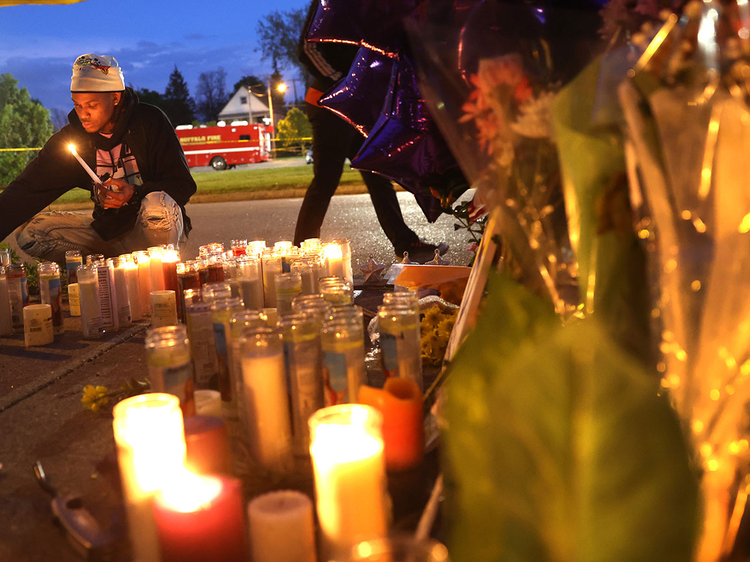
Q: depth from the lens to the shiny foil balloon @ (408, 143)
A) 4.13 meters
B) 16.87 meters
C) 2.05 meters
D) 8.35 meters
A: C
